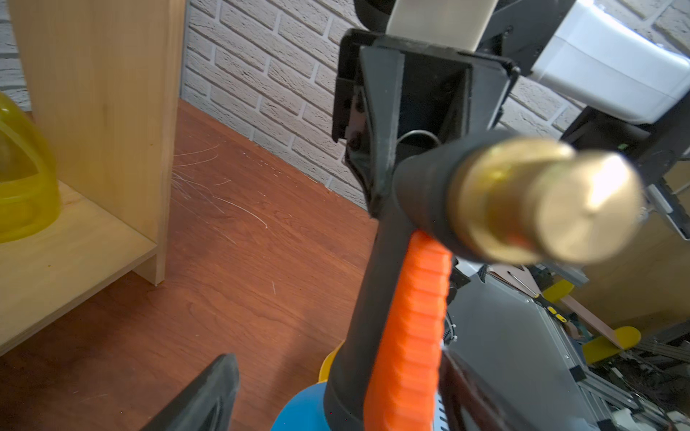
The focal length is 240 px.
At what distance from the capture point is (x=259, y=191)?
0.536m

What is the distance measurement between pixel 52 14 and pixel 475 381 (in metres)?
0.340

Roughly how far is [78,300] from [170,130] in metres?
0.164

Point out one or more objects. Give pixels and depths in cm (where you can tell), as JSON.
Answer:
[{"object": "yellow spray bottle", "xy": [21, 179]}, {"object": "orange trigger", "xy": [411, 318], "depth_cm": 7.4}]

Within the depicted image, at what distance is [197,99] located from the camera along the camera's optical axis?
27.87 inches

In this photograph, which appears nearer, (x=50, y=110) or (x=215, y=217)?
(x=50, y=110)

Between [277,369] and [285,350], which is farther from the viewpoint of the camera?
[285,350]

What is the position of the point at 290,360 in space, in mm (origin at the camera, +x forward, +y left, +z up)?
(320, 73, -182)

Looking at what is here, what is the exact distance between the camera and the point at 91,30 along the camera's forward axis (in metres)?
0.179

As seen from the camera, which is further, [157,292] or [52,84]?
[157,292]

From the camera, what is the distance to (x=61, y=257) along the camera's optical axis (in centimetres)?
21.9

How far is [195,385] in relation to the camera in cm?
6.9

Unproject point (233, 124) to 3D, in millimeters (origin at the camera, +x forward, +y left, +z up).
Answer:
(723, 333, 253)

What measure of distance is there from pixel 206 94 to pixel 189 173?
13.64 inches

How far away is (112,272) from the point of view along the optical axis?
9.07 inches

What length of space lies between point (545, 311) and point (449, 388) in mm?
920

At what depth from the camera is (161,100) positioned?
18.7 centimetres

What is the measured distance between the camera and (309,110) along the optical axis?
660 millimetres
